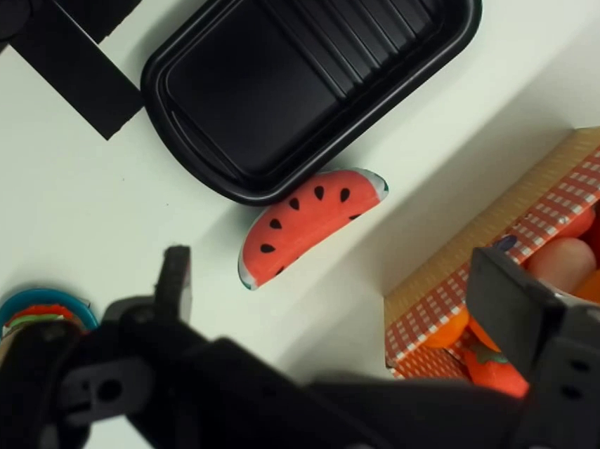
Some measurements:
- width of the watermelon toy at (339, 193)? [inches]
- around 1.7in
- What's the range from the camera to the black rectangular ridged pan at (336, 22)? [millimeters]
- around 400mm
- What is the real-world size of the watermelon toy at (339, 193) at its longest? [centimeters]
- around 12.7cm
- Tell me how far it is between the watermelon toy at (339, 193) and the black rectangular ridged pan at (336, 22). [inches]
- around 5.3in
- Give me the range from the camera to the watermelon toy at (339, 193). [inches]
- around 15.6in
